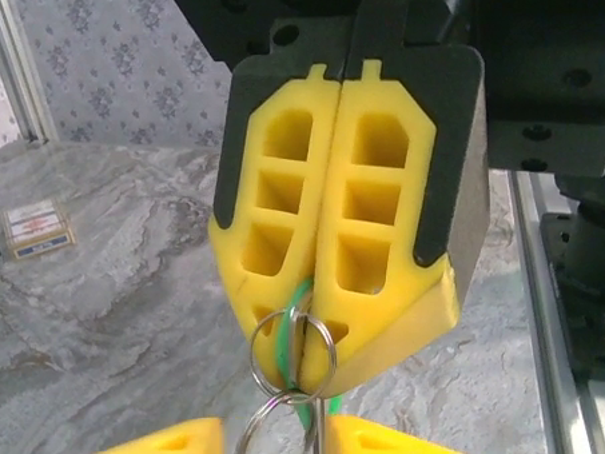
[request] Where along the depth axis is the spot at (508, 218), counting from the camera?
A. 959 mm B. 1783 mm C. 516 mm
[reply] C
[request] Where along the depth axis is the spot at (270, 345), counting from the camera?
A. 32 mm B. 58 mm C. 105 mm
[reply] C
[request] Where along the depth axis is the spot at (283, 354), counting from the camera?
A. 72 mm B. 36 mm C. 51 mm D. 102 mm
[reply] D
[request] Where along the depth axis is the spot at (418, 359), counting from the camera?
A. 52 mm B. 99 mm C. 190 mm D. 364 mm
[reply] D
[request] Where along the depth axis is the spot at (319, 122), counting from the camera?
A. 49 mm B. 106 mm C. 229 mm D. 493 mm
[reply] B
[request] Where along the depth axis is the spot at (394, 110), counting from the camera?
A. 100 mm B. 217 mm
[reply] A
